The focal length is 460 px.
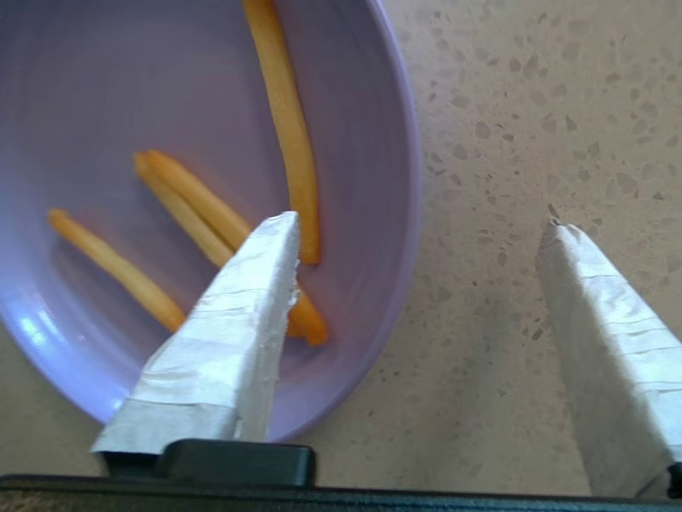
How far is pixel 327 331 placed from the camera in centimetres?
16.6

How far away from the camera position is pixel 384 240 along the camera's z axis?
0.489ft

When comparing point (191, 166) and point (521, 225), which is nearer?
point (521, 225)

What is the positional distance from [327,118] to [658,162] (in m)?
0.10

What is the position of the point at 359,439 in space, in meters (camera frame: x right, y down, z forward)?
(0.008, 0.070, 0.176)

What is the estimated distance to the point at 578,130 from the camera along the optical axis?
0.421 feet

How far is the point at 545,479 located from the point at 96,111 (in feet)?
0.72

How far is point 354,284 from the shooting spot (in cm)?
15.8

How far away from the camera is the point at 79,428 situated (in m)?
0.24

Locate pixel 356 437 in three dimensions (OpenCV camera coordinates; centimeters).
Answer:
(0.7, 7.0, 17.6)

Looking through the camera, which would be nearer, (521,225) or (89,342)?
(521,225)

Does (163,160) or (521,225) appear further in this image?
(163,160)

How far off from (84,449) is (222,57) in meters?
0.21

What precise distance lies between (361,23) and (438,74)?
28 millimetres

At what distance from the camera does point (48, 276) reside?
0.683 ft

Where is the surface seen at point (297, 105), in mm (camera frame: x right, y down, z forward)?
(-14, -50, 156)

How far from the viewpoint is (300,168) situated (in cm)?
15.8

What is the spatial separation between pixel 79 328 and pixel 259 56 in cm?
14.0

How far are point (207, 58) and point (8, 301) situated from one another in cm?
13.2

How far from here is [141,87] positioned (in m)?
0.19

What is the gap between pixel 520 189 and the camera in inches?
5.43
